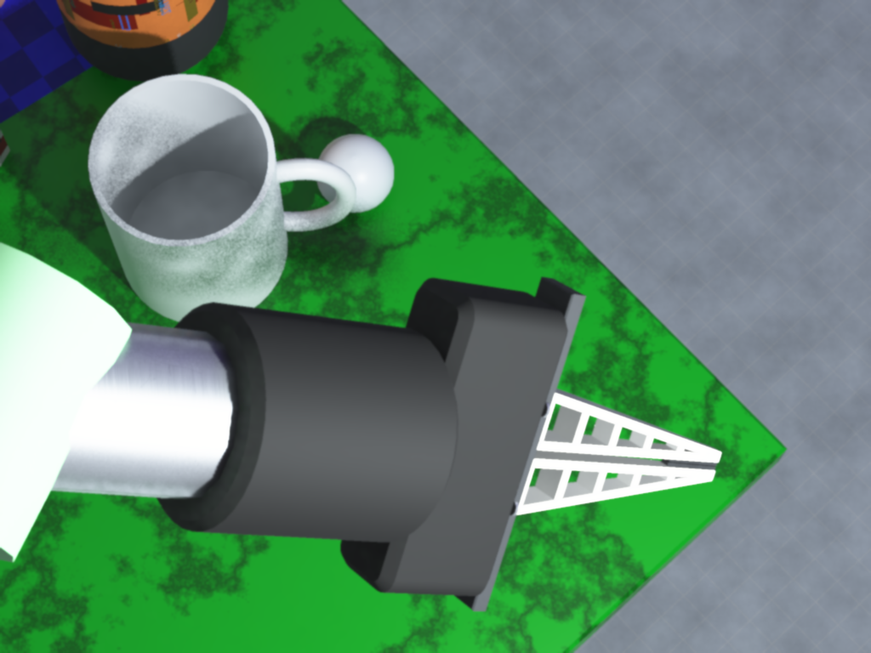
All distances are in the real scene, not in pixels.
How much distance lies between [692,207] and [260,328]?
1452 mm

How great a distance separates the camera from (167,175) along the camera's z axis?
104.6 centimetres

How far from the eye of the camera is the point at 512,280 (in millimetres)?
1042

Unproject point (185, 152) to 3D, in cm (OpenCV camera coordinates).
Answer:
(-12.7, -8.8, 102.8)

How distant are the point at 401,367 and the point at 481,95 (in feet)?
4.752

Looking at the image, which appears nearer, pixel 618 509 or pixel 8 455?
pixel 8 455

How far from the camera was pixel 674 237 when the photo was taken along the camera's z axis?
6.495ft

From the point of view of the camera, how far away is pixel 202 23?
104.4 centimetres

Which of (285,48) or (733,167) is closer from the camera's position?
(285,48)

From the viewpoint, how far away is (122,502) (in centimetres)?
100.2

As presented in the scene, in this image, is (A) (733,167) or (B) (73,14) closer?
(B) (73,14)

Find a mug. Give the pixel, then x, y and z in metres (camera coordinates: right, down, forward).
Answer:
[197, 188], at (-0.123, -0.071, 1.050)

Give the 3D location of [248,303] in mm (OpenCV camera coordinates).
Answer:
(-94, -11, 1024)

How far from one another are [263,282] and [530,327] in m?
0.409

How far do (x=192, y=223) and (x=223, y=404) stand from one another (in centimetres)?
49.1

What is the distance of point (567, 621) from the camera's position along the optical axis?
3.240 feet

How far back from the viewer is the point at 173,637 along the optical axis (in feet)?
3.221

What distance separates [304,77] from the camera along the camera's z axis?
3.527 ft
